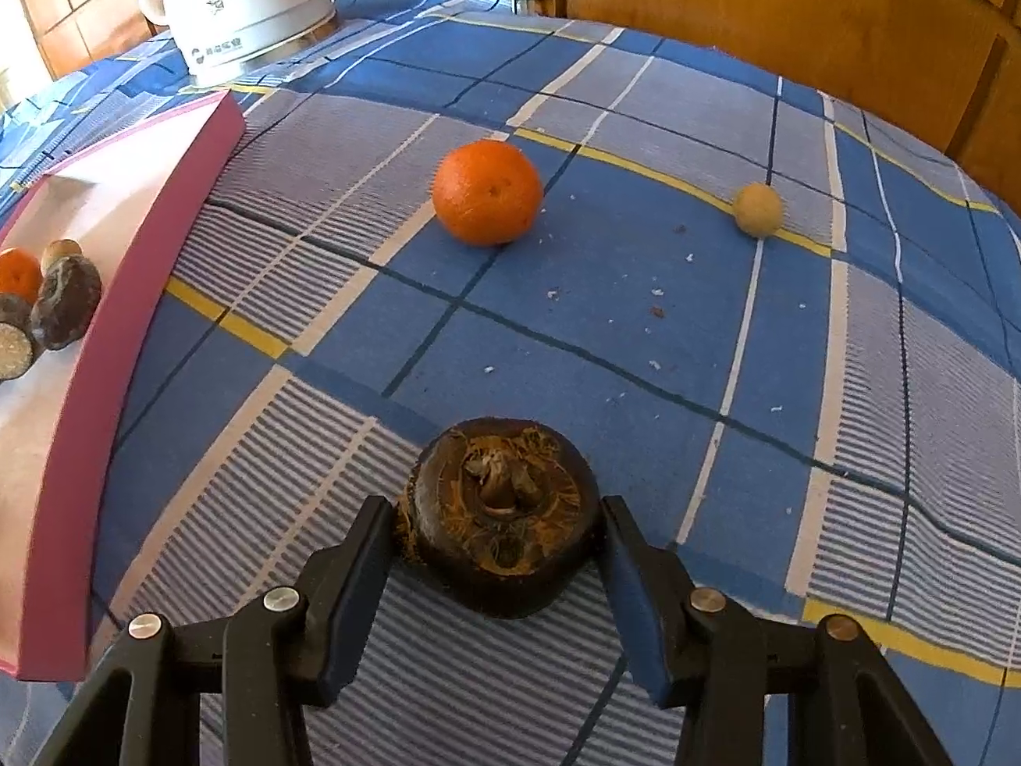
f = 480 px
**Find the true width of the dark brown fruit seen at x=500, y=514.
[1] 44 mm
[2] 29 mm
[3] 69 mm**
[1]

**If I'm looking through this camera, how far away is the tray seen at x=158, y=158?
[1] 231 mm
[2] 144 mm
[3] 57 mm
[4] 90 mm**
[1]

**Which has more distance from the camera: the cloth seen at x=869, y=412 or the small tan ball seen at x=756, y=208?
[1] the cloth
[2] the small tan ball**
[2]

